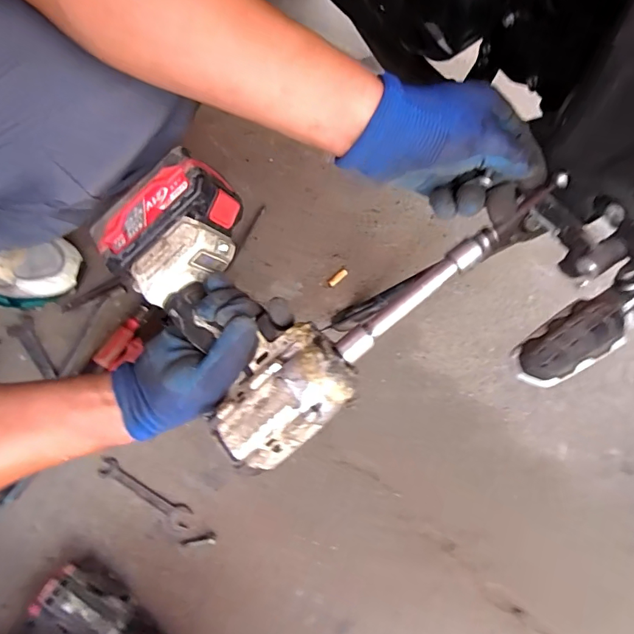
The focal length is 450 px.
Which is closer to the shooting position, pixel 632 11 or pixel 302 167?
pixel 632 11

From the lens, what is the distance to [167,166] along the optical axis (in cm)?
36.2

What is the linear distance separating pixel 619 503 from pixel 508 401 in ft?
0.504

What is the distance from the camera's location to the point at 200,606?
45.2cm

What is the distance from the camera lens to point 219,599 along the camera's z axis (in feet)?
1.504

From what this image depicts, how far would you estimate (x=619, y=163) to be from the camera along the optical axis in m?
0.267

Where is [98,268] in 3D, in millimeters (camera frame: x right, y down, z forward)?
(-279, -63, 579)

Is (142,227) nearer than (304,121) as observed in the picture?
No

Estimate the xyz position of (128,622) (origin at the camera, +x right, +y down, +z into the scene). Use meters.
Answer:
(-0.164, 0.266, 0.411)

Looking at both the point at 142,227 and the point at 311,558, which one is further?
the point at 311,558

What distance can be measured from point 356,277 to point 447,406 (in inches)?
7.85

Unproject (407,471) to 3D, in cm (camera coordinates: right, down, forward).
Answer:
(10.2, 17.3, 51.2)

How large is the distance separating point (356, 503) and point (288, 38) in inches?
17.47

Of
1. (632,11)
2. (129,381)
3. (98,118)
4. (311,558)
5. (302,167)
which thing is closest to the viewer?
(632,11)

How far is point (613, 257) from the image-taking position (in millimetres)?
321

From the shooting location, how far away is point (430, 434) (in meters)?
0.529

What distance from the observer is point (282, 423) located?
0.321 meters

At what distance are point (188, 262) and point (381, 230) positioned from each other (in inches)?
13.37

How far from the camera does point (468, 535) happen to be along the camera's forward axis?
48.5 centimetres

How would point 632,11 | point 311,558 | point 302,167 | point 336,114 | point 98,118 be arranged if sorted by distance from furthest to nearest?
point 302,167, point 311,558, point 98,118, point 336,114, point 632,11

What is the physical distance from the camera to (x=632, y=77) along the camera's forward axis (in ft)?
0.695

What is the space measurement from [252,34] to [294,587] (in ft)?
1.607

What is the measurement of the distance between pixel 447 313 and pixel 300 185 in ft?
0.898
